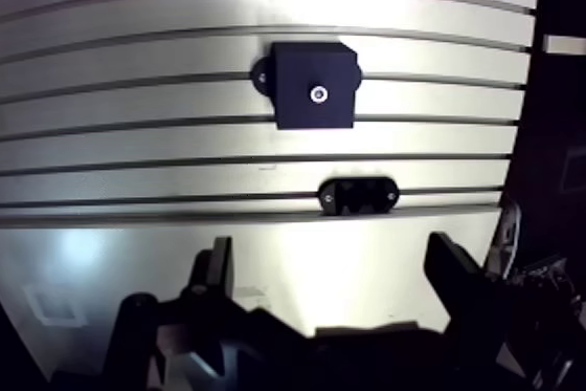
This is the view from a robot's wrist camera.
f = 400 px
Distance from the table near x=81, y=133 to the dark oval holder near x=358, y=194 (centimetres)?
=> The Euclidean distance from the dark oval holder to the table measures 34.3 cm.
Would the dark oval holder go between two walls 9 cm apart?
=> yep
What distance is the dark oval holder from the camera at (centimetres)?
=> The camera's distance to the dark oval holder comes out to 48.0 cm.
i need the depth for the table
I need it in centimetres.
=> The distance from the camera to the table is 44.2 cm.
